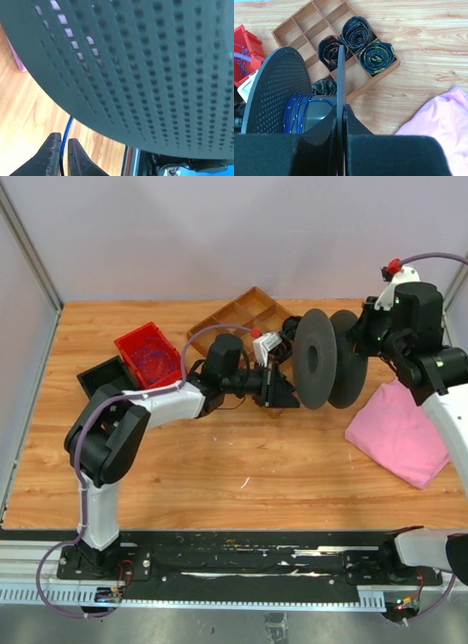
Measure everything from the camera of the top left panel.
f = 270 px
The estimated distance from the dark grey perforated spool at pixel x=171, y=49 to the point at x=216, y=42 is 1.2 centimetres.
Relative to the camera, the dark grey perforated spool at pixel x=171, y=49 sits at a depth of 7.9 centimetres.
The real-world distance between the point at x=136, y=11 and the point at x=40, y=101 is approximately 27.0 centimetres.
The point at x=146, y=45 appears at a camera distance of 7.7 centimetres.
distance from the point at x=169, y=108 to the point at x=109, y=38 is roughly 4.0 centimetres
Measured in 3D, the distance from the point at x=146, y=45 to the point at x=155, y=44 is 0.2 centimetres.
